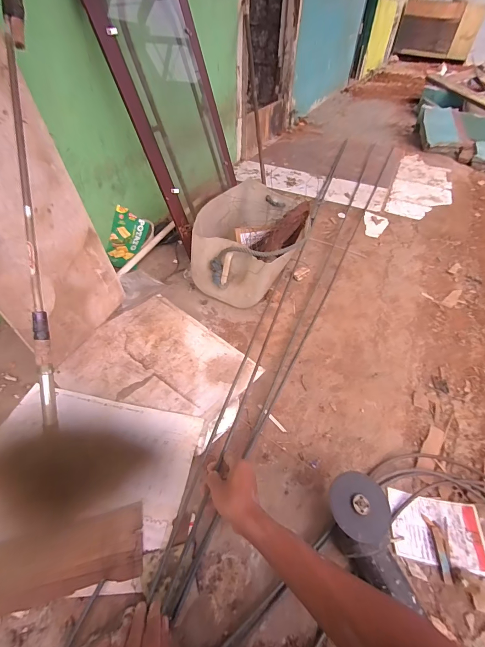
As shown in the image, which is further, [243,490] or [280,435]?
[280,435]

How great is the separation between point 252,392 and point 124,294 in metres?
0.516

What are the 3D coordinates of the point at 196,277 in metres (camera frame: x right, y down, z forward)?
(-0.138, -0.137, 0.932)

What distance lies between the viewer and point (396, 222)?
53.62 inches

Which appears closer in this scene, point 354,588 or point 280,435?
point 354,588

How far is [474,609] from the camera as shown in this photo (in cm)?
50.9

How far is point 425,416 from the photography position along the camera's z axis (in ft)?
2.496

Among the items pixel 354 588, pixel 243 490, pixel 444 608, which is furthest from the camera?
pixel 444 608

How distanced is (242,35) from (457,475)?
186.5 cm

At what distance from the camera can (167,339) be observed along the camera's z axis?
2.847ft

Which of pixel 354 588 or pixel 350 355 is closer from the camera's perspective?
pixel 354 588

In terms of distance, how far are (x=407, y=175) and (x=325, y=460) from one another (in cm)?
171.2

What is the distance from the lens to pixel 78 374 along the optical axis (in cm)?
77.3

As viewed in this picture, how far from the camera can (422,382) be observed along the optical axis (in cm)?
82.3

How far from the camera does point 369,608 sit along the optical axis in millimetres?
334

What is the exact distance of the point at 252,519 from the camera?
42.5 centimetres

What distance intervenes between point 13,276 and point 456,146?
2425mm

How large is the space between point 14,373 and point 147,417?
1.211ft

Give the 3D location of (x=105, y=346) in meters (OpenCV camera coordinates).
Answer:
(-0.364, 0.061, 0.834)

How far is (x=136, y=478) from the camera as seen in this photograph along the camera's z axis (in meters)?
0.609

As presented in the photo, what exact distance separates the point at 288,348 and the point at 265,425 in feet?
0.751

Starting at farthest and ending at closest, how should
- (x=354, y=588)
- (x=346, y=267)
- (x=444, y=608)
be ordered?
(x=346, y=267), (x=444, y=608), (x=354, y=588)

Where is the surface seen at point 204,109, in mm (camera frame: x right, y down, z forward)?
(-132, -750, 1099)
